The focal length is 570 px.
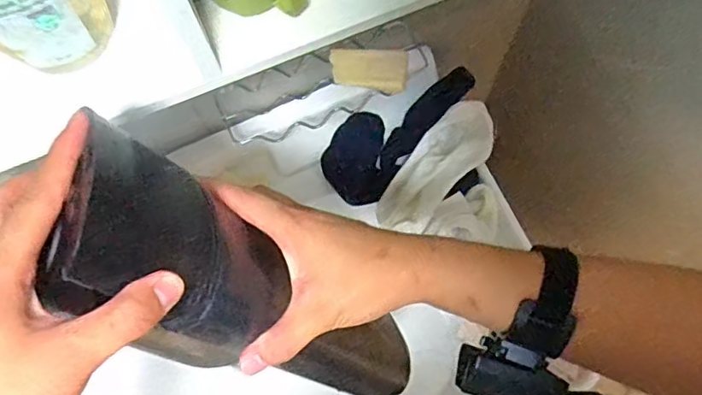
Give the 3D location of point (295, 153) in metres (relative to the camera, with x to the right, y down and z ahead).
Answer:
(-0.074, -0.058, 0.751)

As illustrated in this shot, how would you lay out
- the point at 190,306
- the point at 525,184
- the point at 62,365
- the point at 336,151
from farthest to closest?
1. the point at 525,184
2. the point at 336,151
3. the point at 190,306
4. the point at 62,365

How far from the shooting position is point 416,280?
1.191 ft

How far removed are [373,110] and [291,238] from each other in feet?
1.399

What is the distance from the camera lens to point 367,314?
358 millimetres

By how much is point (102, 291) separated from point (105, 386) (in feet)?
1.737

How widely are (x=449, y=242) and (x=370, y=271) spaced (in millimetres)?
61

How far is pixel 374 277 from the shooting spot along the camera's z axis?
1.185 feet

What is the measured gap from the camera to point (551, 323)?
35.1 centimetres

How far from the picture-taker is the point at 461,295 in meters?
0.363

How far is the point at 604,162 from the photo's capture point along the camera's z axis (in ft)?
2.373

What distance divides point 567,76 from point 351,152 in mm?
293

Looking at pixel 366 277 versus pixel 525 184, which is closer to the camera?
pixel 366 277

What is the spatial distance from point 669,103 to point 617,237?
8.22 inches

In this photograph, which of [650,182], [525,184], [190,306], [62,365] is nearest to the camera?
[62,365]

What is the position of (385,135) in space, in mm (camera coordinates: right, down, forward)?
(47, -84, 768)

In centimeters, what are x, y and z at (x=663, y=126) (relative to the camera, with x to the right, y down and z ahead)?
(34.1, -7.8, 61.6)

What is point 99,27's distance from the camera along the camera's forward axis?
406 millimetres

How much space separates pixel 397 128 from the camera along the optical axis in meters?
0.762

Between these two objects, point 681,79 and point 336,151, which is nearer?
point 681,79

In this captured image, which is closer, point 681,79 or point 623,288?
point 623,288

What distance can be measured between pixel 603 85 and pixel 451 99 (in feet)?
0.594

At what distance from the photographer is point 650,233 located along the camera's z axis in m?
0.692
